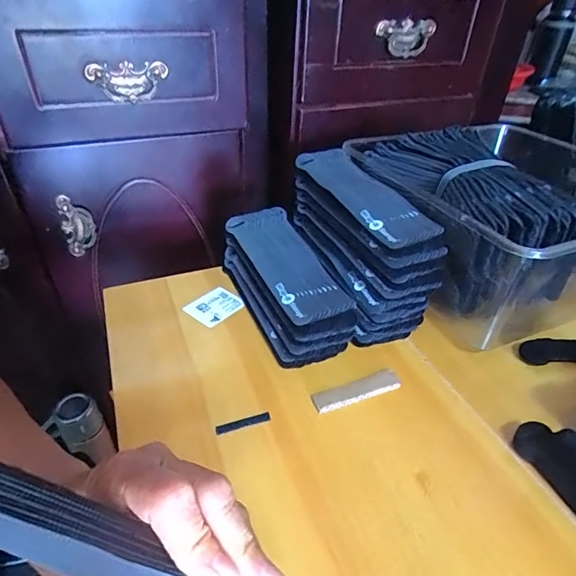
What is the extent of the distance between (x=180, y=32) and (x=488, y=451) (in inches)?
21.04

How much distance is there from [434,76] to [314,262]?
365 mm

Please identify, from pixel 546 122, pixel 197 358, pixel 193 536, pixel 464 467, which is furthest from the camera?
pixel 546 122

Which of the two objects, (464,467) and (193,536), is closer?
(193,536)

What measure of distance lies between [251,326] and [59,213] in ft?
1.012

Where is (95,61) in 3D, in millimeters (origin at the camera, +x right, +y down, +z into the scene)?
(-214, -251, 460)

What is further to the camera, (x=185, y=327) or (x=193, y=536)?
(x=185, y=327)

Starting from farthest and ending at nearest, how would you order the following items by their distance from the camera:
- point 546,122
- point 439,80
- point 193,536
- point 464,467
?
point 546,122 > point 439,80 > point 464,467 > point 193,536

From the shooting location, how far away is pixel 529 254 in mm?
331

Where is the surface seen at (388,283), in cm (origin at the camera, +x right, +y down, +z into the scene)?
(9.7, -0.5, 40.1)

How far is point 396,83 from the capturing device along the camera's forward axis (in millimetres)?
612

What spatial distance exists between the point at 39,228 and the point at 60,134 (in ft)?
0.448

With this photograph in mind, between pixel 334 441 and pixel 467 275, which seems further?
pixel 467 275

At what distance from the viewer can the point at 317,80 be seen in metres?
0.603

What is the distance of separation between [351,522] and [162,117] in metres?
0.492

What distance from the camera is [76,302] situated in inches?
24.14

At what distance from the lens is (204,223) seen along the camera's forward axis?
0.637 meters

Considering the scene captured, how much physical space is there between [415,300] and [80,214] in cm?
44.3

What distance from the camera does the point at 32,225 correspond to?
55.3 cm

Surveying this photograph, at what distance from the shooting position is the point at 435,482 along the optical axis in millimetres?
322

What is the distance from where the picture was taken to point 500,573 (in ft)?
0.900

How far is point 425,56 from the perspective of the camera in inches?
22.86

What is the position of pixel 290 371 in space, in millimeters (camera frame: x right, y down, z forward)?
(3, 82, 405)
